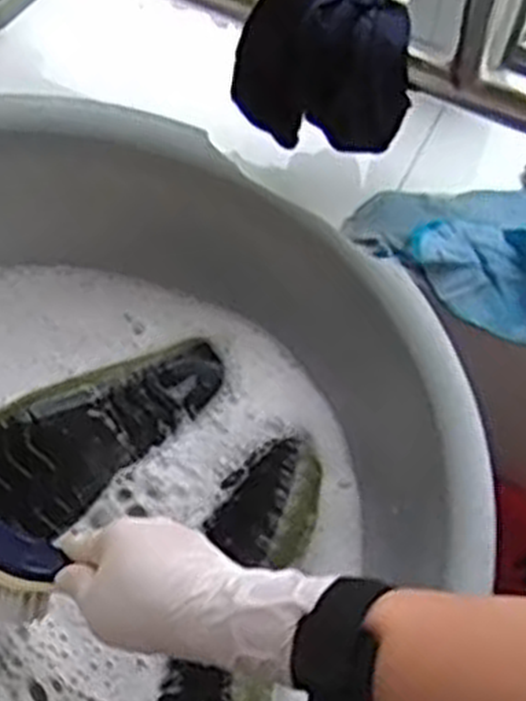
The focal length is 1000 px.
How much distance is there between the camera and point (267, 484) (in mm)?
639

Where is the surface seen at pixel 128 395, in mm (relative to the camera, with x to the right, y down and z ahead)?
(-90, 31, 665)

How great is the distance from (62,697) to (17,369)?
0.735ft

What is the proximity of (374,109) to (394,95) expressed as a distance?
0.017m

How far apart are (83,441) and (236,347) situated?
0.407 ft

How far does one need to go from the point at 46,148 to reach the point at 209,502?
0.257 metres

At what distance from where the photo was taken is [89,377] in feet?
2.179

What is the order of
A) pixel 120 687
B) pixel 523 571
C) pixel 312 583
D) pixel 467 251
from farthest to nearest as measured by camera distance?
pixel 523 571 → pixel 467 251 → pixel 120 687 → pixel 312 583

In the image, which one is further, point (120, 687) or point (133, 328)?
point (133, 328)

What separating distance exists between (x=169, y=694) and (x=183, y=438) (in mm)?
166

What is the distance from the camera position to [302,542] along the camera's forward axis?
623mm

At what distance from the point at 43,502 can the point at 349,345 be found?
225mm

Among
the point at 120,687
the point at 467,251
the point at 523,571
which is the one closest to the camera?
the point at 120,687

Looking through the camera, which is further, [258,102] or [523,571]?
[523,571]

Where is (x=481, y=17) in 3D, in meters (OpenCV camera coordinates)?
(0.121, -0.186, 0.577)

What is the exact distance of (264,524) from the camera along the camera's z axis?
0.622 metres

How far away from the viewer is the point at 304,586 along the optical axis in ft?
1.401

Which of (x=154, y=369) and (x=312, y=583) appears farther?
(x=154, y=369)

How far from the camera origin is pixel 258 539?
2.027 feet

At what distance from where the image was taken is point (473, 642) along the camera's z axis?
14.88 inches

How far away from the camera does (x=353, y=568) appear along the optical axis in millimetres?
626

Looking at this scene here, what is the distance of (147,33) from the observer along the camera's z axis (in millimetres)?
795

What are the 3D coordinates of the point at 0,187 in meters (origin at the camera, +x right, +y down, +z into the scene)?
(-0.179, -0.111, 0.676)
